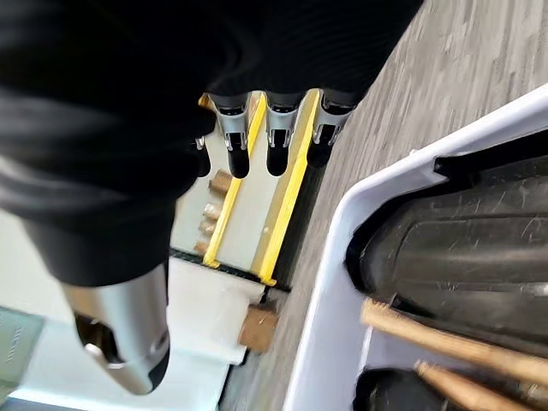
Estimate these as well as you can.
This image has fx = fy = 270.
Input: Guess how far point (461,312) is from the lens. Use a full sentence.
Output: The image puts point (461,312) at a depth of 190 millimetres.
Input: Where along the depth axis is point (447,307), counting from the camera? Use a full sentence.
Output: In camera coordinates, point (447,307) has a depth of 201 millimetres.
Input: depth from camera for point (376,70)
Use a full sentence.
Output: The range from the camera to point (376,70) is 79 millimetres.
Input: please estimate depth for point (425,313)
Use a full sentence.
Output: Point (425,313) has a depth from the camera of 226 millimetres.
Input: Can you tell how far point (504,68) is from the camera? Use a full sentence.
Output: Point (504,68) has a depth from the camera of 743 millimetres.
Input: Verify: point (415,166) has smaller depth from the camera than point (256,250). (yes/no)
Output: Yes.
Input: Point (256,250) is how far from point (376,70)? Use a full sentence.
Output: The real-world distance between point (376,70) and point (256,250) is approximately 1522 millimetres.
